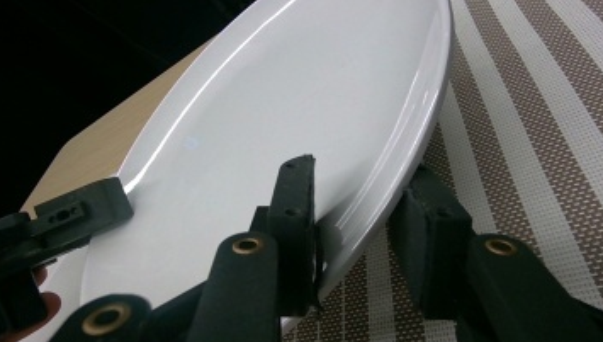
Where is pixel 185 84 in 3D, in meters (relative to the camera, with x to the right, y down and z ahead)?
(-0.075, -0.057, 0.244)

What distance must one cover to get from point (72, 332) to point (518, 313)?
66 millimetres

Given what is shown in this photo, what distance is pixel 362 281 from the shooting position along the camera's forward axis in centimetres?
16.1

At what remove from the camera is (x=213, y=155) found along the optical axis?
0.21 meters

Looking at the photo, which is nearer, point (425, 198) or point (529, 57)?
point (425, 198)

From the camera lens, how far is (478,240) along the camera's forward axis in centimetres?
6.9

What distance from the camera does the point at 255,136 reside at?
0.20 metres

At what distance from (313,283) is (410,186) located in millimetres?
30

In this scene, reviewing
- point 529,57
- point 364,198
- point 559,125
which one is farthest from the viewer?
point 529,57

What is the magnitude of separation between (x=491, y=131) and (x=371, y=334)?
0.10 m

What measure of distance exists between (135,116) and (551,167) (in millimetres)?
517

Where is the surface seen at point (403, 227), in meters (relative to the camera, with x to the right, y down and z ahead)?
(0.023, 0.013, 0.084)

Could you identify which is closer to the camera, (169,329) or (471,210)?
(169,329)

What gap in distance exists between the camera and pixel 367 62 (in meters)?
0.15

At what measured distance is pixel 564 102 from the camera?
0.15 meters

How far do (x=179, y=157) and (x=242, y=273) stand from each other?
0.586 ft

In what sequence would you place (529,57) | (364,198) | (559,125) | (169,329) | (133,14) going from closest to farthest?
1. (169,329)
2. (364,198)
3. (559,125)
4. (529,57)
5. (133,14)

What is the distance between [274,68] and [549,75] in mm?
137

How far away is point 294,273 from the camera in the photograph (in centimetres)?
7.2

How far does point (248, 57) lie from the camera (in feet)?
0.75

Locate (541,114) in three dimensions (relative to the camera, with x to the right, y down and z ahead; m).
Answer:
(0.103, -0.024, 0.152)

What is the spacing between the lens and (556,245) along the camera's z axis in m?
0.12

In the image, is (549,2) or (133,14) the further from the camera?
(133,14)
